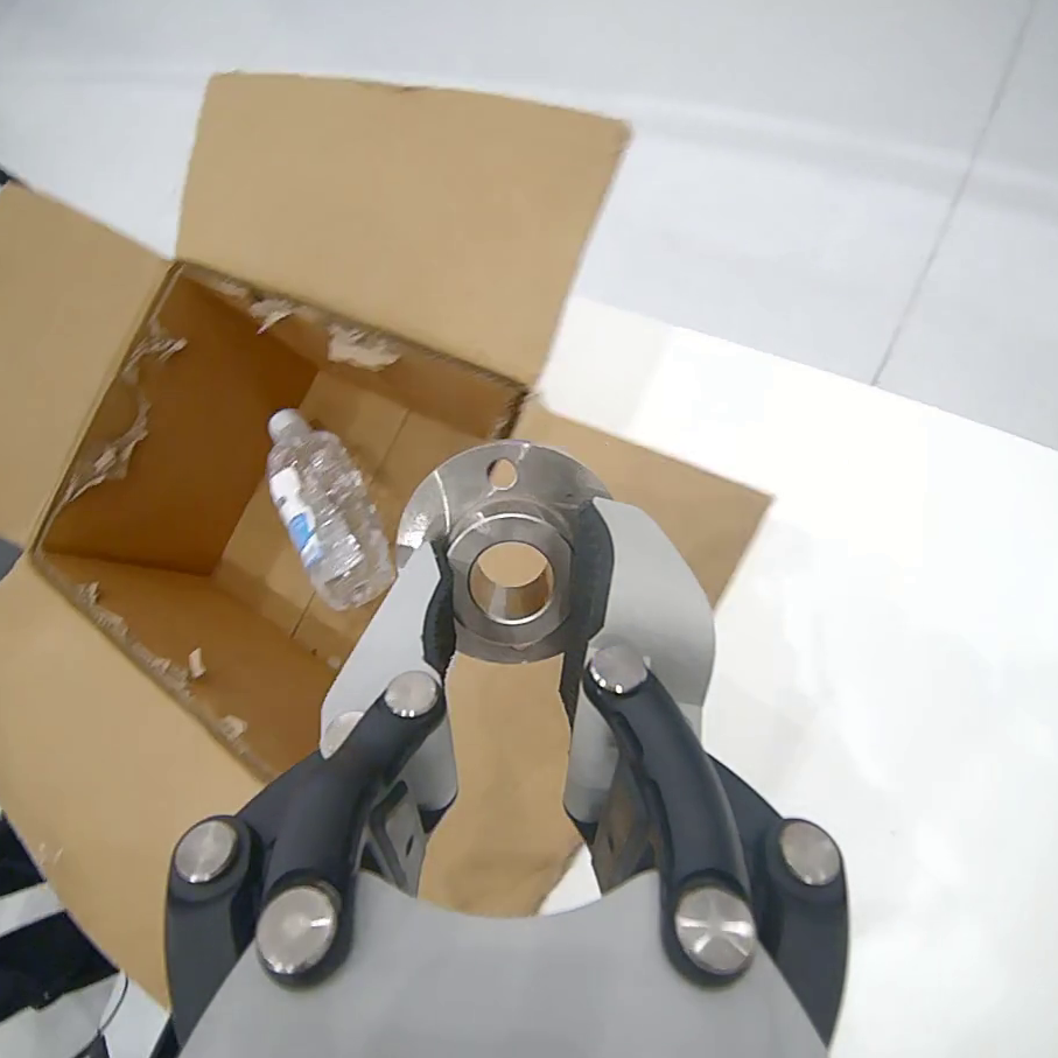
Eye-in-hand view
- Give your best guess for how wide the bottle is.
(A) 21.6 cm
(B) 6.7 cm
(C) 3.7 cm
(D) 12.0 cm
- B
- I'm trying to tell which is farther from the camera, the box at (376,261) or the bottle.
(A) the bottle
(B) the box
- A
